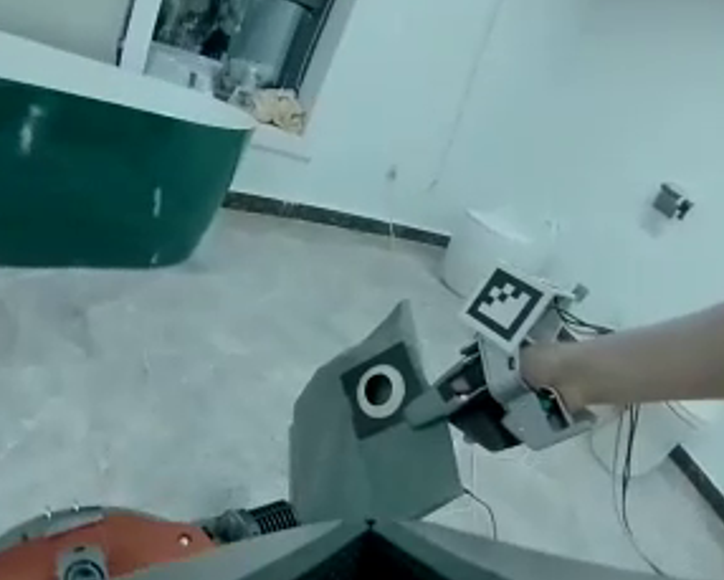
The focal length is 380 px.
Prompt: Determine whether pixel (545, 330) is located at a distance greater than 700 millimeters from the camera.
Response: no

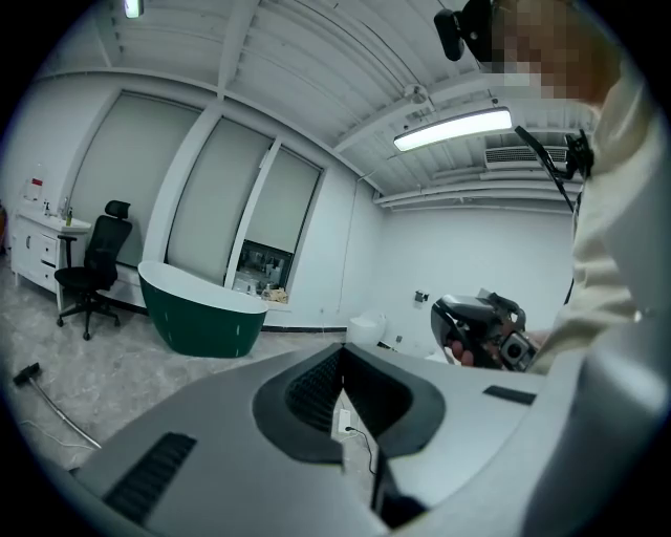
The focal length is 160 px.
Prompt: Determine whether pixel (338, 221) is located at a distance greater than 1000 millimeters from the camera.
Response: yes

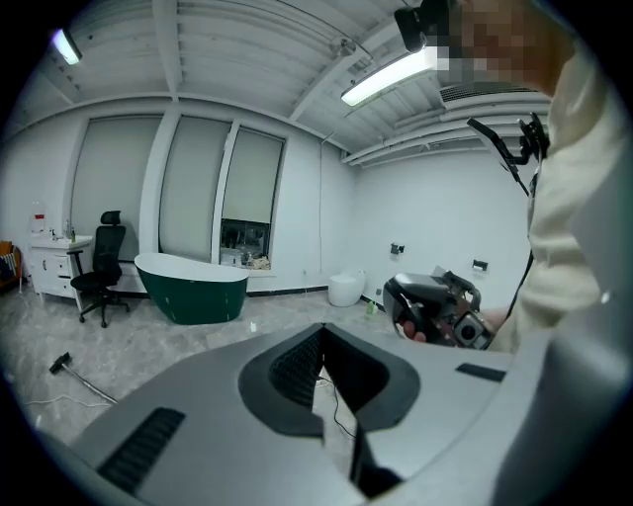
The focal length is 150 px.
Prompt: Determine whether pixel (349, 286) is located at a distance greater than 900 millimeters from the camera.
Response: yes

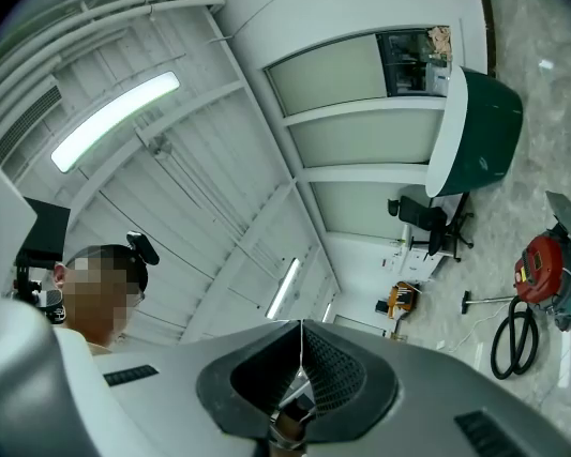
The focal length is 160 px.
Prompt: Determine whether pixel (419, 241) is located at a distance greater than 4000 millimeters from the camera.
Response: no

